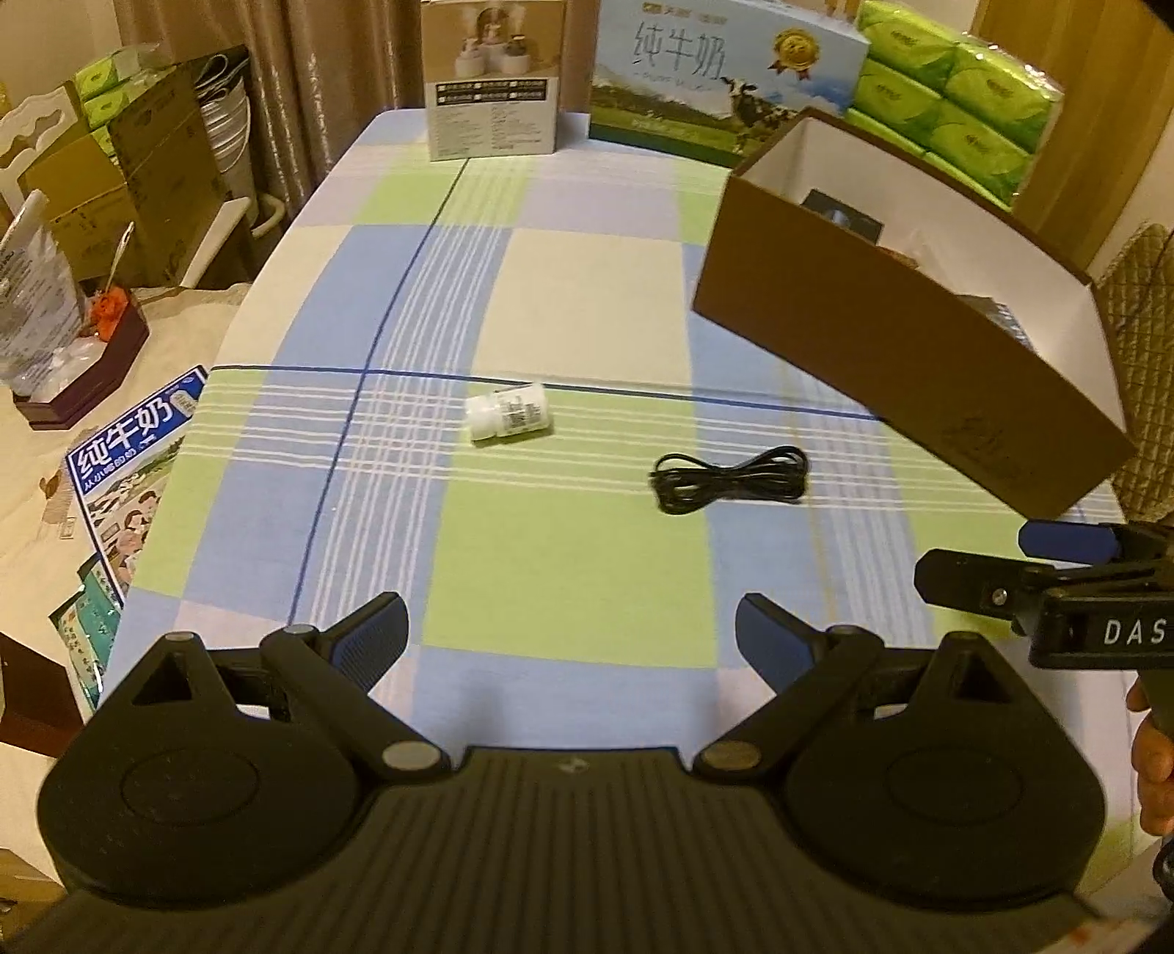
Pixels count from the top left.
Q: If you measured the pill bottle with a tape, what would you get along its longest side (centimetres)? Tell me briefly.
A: Measured end to end, the pill bottle is approximately 4.8 centimeters.
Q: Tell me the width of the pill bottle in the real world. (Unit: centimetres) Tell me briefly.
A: A grasp on the pill bottle requires a jaw opening of about 2.6 centimeters.
